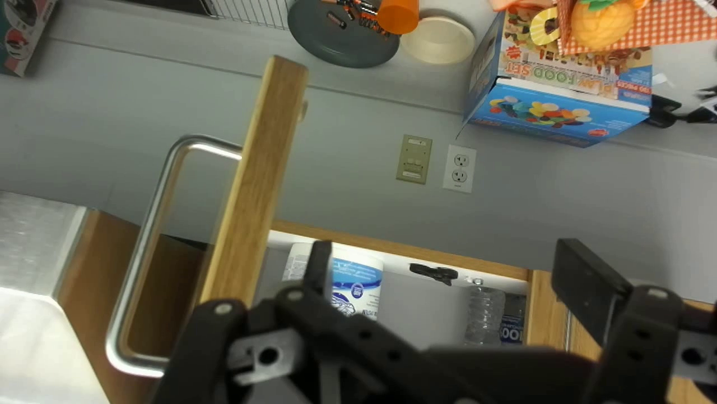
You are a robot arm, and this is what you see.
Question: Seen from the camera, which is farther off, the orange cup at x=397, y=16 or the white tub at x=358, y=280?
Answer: orange cup

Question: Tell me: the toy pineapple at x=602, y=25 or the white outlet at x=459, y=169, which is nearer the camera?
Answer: toy pineapple

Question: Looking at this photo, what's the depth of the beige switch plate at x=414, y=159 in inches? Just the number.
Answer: 39.4

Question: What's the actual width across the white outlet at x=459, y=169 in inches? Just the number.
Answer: 2.9

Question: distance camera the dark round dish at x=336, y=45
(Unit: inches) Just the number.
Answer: 38.8

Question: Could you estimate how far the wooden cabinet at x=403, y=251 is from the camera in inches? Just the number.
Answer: 23.8

